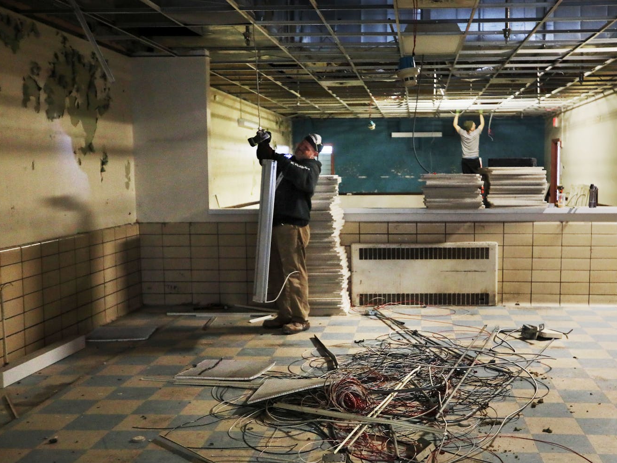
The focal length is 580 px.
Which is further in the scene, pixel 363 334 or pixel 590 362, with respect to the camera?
pixel 363 334

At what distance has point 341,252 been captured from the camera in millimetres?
6010

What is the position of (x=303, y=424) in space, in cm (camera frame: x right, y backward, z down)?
(-3, -332, 110)

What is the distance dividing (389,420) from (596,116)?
9.80 meters

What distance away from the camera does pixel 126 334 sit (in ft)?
16.9

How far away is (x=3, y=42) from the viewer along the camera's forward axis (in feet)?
14.0

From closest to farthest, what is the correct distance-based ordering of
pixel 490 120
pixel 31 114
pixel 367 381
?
pixel 367 381
pixel 31 114
pixel 490 120

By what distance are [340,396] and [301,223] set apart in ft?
7.24

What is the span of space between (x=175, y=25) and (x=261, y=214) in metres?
2.01

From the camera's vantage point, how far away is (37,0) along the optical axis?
441 centimetres

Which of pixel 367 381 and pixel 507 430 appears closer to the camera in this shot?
pixel 507 430

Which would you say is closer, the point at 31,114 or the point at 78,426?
the point at 78,426

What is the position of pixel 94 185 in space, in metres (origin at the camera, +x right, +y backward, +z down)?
(-2.03, -5.51, -0.43)

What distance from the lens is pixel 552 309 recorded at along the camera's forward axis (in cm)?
596

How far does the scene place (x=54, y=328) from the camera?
4872 millimetres

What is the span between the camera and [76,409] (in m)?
3.60

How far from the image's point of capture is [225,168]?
10.0 metres

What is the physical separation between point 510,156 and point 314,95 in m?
7.15

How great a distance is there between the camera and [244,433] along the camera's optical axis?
324 centimetres

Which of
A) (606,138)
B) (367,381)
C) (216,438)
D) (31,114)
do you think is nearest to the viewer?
(216,438)

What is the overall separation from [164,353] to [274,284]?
1608 mm

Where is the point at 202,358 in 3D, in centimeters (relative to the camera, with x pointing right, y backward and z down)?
(-83, -458, 100)

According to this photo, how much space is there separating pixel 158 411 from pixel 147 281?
3.01m
